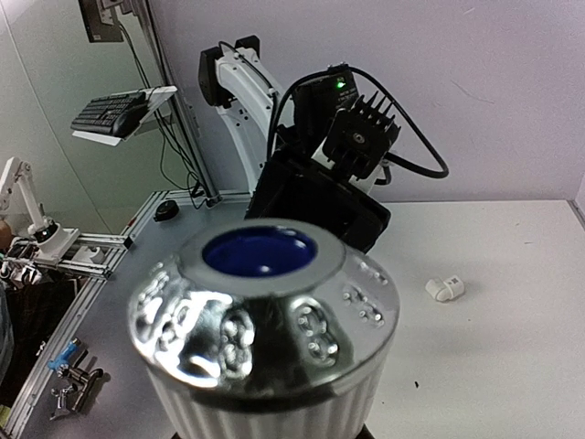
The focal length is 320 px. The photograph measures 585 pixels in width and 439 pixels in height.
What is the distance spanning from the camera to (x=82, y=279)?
3.195ft

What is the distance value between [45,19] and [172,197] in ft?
3.735

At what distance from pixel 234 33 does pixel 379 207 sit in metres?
0.578

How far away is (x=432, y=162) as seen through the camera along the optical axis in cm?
69.2

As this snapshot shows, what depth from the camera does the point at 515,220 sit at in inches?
24.31

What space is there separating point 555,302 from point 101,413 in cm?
89.7

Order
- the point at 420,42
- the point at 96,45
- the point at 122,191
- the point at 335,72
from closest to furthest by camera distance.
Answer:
the point at 335,72 → the point at 420,42 → the point at 96,45 → the point at 122,191

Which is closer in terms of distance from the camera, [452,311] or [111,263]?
[452,311]

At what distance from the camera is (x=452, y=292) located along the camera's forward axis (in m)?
0.503

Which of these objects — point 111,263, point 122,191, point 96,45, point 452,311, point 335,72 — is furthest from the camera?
point 122,191

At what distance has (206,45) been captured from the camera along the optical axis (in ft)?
2.082

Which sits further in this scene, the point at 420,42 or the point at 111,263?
the point at 111,263

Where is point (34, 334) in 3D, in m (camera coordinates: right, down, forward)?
(-0.827, 0.375, 0.759)

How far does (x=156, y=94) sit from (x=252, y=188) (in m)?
0.347

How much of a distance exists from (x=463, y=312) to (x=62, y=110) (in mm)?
1822

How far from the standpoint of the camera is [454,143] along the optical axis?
2.128 feet

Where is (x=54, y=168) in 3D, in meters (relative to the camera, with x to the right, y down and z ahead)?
(-1.427, -0.316, 1.566)

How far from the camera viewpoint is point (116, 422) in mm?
437

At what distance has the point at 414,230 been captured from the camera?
0.678 meters

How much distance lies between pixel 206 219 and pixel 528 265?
0.810 metres

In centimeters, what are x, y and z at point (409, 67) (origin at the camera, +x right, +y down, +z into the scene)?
(26.0, -32.0, 57.4)

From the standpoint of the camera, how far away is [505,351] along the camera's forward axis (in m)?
0.408

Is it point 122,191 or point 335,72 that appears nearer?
point 335,72
